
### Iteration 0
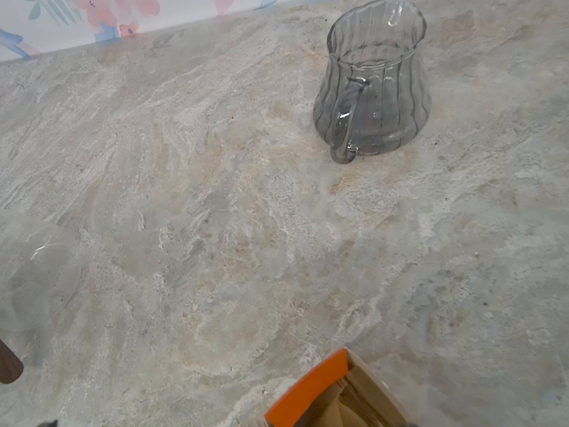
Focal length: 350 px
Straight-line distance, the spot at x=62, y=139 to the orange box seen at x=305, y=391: 0.487 m.

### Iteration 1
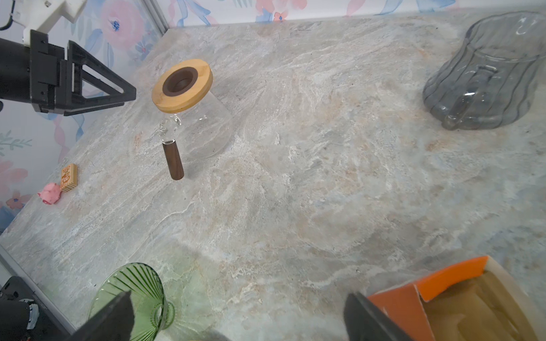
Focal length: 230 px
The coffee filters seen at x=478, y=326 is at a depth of 0.159 m.
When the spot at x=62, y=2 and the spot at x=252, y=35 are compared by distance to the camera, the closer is the spot at x=62, y=2.
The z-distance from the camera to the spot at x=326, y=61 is 0.475 m.
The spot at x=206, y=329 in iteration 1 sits 0.269 m from the camera.
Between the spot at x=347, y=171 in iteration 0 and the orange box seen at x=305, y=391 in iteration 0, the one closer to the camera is the orange box seen at x=305, y=391 in iteration 0.
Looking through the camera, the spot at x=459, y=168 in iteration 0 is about 0.358 m away.
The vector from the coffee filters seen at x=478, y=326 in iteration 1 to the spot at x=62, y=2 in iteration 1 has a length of 0.448 m.
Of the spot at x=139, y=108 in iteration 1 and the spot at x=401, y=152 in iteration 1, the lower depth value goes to the spot at x=401, y=152 in iteration 1.
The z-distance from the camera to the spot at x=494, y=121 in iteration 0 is 0.377 m.
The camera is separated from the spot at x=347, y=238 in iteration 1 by 0.300 m.
